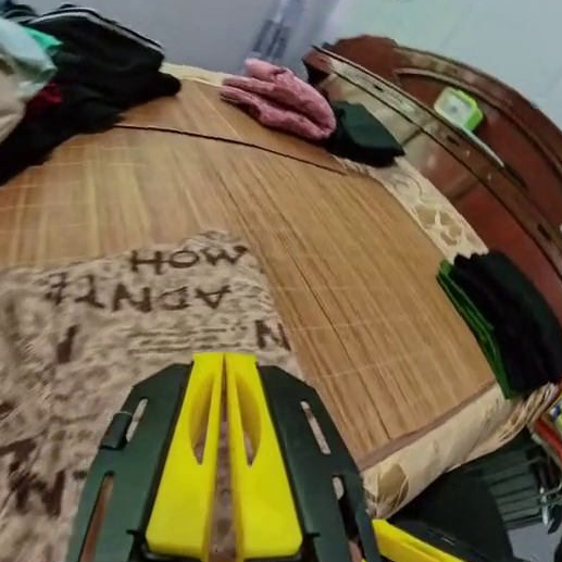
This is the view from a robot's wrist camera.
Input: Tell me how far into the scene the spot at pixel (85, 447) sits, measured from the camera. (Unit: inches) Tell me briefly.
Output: Roughly 8.3 inches.
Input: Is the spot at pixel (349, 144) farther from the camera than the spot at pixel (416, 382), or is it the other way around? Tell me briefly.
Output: I'd go with the spot at pixel (349, 144).
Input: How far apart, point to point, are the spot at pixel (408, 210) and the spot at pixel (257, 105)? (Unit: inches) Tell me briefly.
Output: My estimate is 29.3 inches.
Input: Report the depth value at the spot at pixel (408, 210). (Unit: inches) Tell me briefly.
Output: Around 51.9 inches.
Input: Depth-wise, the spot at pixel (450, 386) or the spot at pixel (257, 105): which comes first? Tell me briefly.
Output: The spot at pixel (450, 386) is in front.
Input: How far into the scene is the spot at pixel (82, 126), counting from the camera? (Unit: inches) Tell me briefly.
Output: Somewhere near 24.4 inches.
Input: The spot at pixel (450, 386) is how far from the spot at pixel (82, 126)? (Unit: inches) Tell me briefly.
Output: Looks like 40.2 inches.
